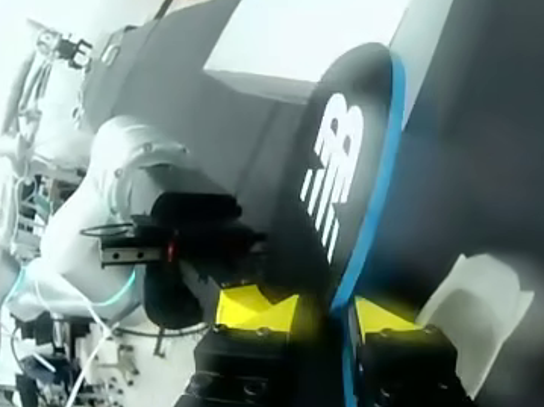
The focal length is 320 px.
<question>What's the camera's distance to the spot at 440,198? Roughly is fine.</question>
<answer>Somewhere near 32 cm.</answer>
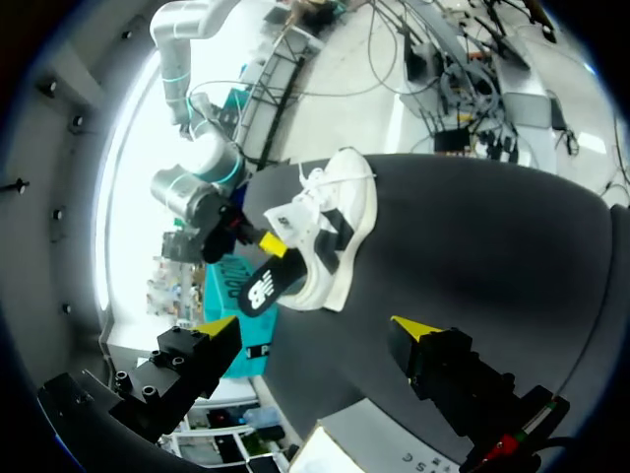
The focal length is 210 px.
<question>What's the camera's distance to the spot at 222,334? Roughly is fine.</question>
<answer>Somewhere near 8 cm.</answer>
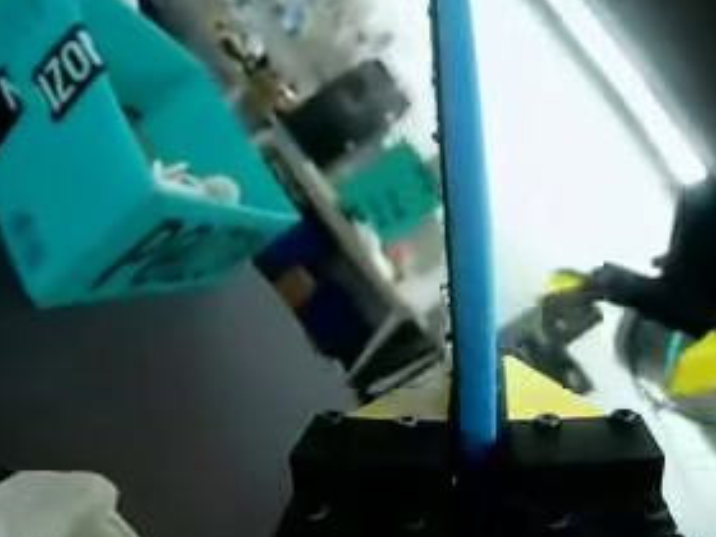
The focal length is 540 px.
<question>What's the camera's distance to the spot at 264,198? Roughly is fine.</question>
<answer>Somewhere near 75 cm.</answer>
